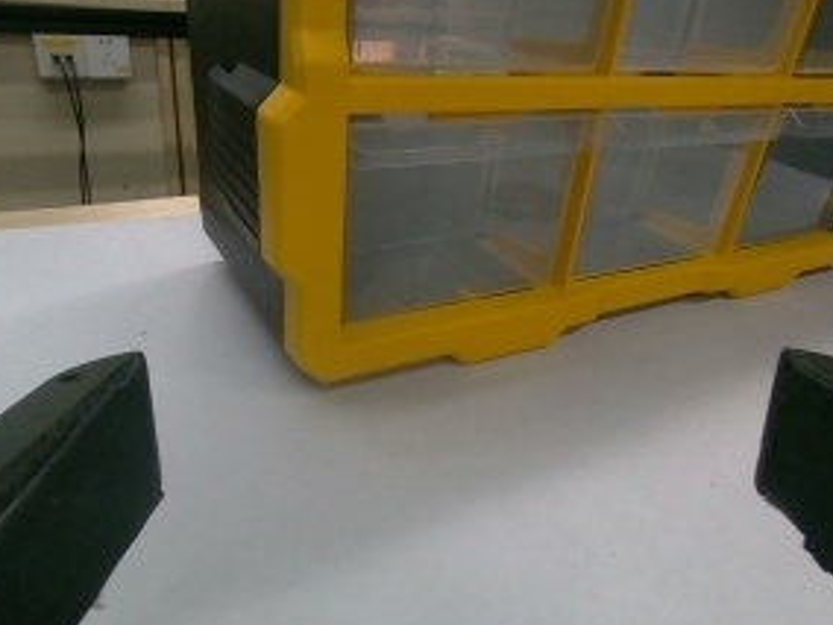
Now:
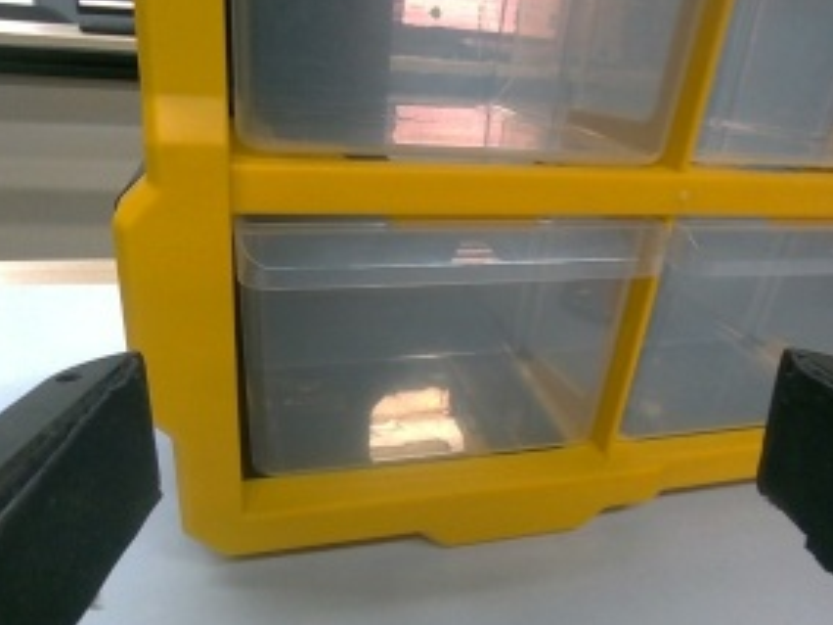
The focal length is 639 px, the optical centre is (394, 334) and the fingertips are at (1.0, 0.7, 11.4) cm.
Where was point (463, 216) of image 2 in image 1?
[479, 113]
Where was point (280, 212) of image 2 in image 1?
[373, 113]
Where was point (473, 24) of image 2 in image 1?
out of view
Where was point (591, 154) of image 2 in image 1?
[551, 66]
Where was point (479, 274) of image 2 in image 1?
[490, 152]
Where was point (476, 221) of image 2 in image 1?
[485, 117]
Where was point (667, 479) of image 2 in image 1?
[603, 305]
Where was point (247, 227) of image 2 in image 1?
[350, 124]
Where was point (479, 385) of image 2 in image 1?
[460, 257]
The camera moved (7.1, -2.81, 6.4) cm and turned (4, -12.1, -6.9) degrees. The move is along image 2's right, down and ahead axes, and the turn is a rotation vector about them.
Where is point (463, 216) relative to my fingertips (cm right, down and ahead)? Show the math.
Same point in image 1: (479, 113)
Lens distortion: small
With the camera's turn undone = (479, 113) rotated by (-4, 12.1, 6.9) degrees = (644, 171)
Shift in x = 644 − 463 = 181 px
Pixels from centre = 644 − 394 = 250 px
Depth = (focal length × move right − pixels from centre × move ahead) / shift = (639 × 7.1 − 250 × 6.4) / 181 = (4536.9 − 1600) / 181 = 2936.9 / 181 = 16.2 cm
Right of the camera = (x − centre x) × depth / focal length = (463 − 394) × 16.2 / 639 = 1.7 cm
Down from the camera = (y − centre y) × depth / focal length = (216 − 334) × 16.2 / 639 = -3.0 cm
Offset = (right, down, depth) − fingertips = (1.7, -3.0, 16.2) − (1.0, 0.7, 11.4) = (0.7, -3.7, 4.8) cm
Would the fingertips close on that exact spot? no
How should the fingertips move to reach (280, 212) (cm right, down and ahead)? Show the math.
Same point in image 1: (373, 113)
Lens distortion: small
With the camera's turn undone = (373, 113) rotated by (-4, 12.1, 6.9) degrees = (532, 165)
Shift in x = 532 − 280 = 252 px
Pixels from centre = 532 − 394 = 138 px
Depth = (focal length × move right − pixels from centre × move ahead) / shift = (639 × 7.1 − 138 × 6.4) / 252 = (4536.9 − 883.2) / 252 = 3653.7 / 252 = 14.5 cm
Right of the camera = (x − centre x) × depth / focal length = (280 − 394) × 14.5 / 639 = -2.6 cm
Down from the camera = (y − centre y) × depth / focal length = (212 − 334) × 14.5 / 639 = -2.8 cm
Offset = (right, down, depth) − fingertips = (-2.6, -2.8, 14.5) − (1.0, 0.7, 11.4) = (-3.6, -3.5, 3.1) cm
Would the fingertips close on that exact spot? no
